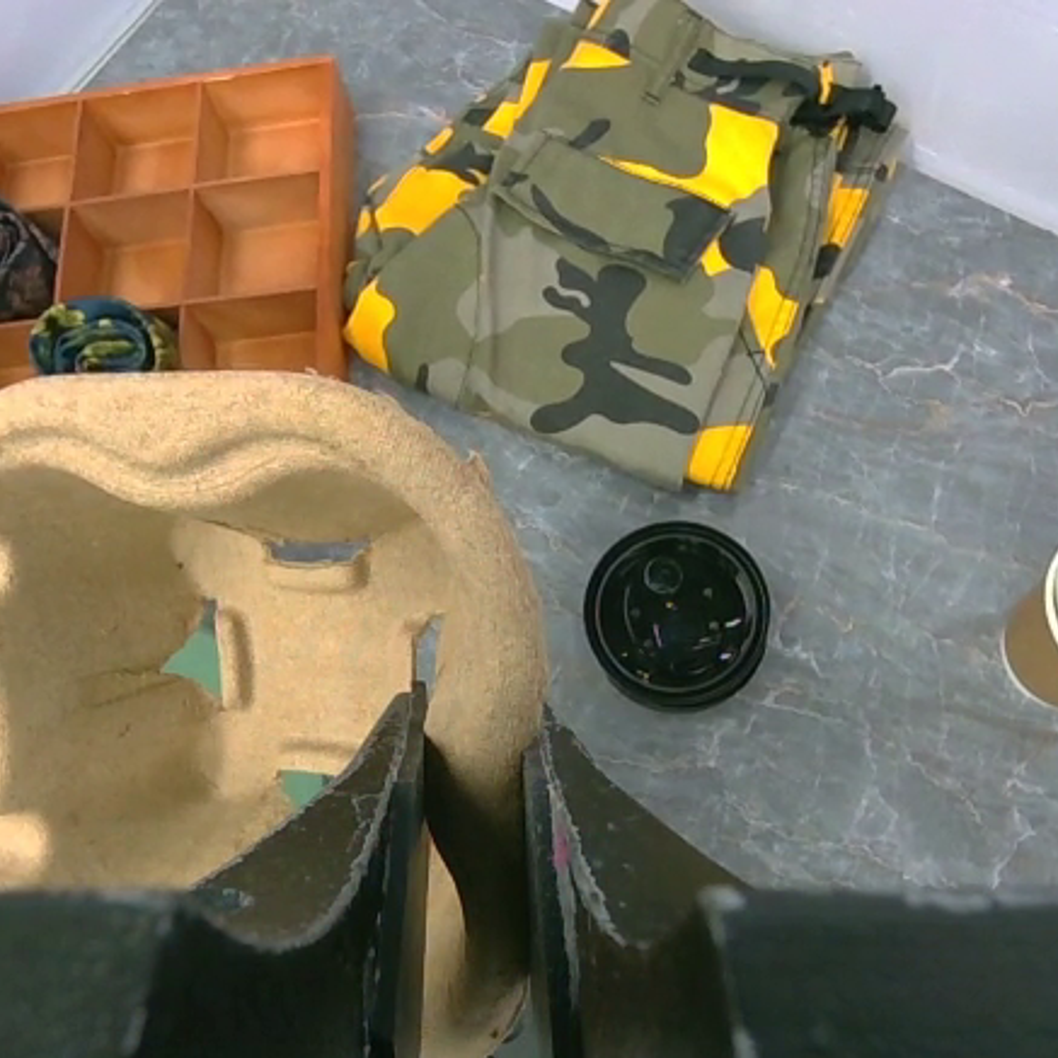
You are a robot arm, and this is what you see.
Any idea how wide the black lid at (x=674, y=594) is in mm? Leave out the unit.

89

What's the distance from my viewpoint to the black lid at (x=674, y=594) in mm? Leave out the unit.

481

